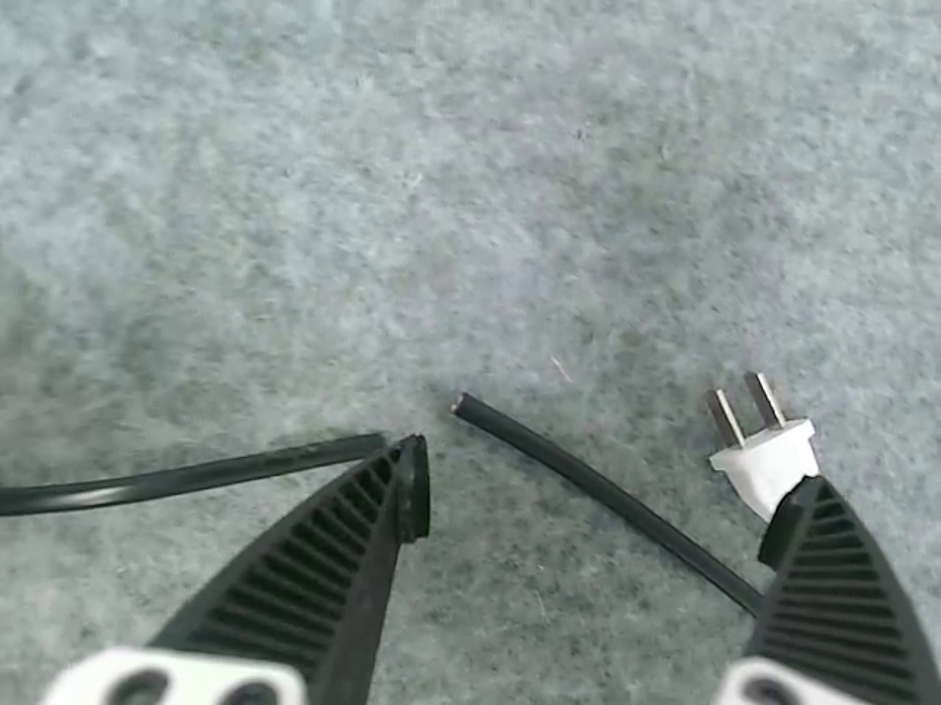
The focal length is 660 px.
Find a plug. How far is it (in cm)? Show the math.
Pixel: (766, 463)
Endpoints: (724, 472), (782, 416)
Size in the image = √((782 - 724)² + (472 - 416)²) = 81 px
Physical size ≈ 2.0 cm
Distance = focal length × physical size / size in the image = 660 × 2.0 / 81 = 16.3 cm
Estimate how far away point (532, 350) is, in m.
0.16
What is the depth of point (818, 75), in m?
0.20
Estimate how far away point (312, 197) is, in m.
0.16
